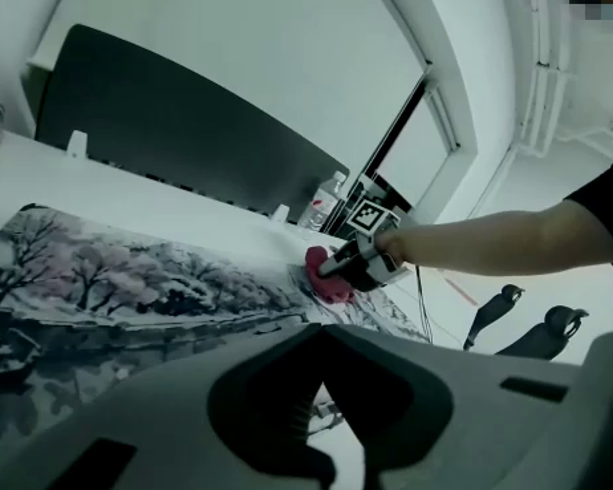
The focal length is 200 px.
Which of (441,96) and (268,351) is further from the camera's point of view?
(441,96)

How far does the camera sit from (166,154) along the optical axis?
36.1 centimetres

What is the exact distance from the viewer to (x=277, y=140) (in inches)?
17.89

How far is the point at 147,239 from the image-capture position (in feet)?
0.859

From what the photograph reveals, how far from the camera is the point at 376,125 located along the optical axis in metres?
0.792

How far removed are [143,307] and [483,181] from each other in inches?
103.98

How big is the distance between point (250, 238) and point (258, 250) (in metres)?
0.043

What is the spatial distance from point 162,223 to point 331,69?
710 mm

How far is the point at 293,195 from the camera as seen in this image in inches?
22.96

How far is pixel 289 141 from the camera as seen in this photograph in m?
0.469

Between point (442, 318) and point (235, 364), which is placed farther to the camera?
point (442, 318)

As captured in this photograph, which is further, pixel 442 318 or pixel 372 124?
pixel 372 124

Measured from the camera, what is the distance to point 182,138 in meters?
0.356

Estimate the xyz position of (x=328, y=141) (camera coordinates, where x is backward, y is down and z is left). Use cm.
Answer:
(-73.7, -41.5, -8.4)

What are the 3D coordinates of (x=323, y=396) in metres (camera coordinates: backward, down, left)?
(-0.210, 0.181, -0.017)

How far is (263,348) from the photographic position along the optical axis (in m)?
0.083

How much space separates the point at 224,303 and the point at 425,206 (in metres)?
1.660

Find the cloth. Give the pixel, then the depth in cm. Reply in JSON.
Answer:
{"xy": [331, 286], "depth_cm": 40.7}
